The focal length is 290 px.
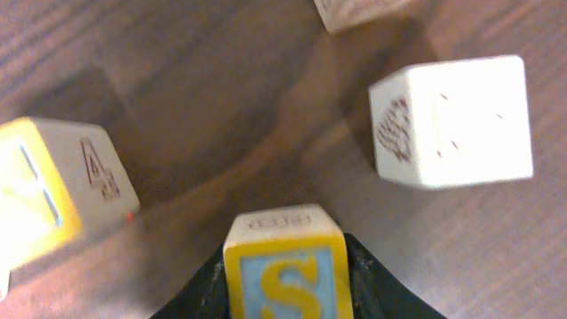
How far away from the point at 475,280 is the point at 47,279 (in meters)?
0.151

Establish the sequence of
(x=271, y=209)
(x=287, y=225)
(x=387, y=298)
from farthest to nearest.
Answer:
(x=271, y=209) > (x=287, y=225) > (x=387, y=298)

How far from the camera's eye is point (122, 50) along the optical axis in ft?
0.315

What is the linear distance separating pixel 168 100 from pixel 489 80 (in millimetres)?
94

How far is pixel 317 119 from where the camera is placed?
0.101m

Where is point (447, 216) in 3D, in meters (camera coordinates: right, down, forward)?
(0.060, 0.021, 0.105)

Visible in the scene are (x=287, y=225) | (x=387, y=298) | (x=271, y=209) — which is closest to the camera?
(x=387, y=298)

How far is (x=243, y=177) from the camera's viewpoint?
100 mm

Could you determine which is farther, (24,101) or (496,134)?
(24,101)

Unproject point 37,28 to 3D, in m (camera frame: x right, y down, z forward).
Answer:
(-0.081, -0.044, 0.094)

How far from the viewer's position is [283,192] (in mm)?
101

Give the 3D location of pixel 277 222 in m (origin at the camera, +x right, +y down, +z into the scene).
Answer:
(-0.002, 0.018, 0.084)

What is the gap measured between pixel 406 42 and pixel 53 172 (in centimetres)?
11.2

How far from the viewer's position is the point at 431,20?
10.2 centimetres

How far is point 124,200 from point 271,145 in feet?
0.163

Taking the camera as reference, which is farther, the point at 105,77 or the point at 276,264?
the point at 105,77

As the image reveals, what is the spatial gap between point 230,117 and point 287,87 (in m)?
0.022

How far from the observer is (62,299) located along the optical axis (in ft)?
0.320

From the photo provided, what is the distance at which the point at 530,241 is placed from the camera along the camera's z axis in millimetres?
107

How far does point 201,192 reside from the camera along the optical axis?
0.099 meters

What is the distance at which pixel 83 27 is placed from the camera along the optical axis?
0.312ft

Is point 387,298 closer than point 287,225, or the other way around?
point 387,298

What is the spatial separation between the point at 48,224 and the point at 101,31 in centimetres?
6.5
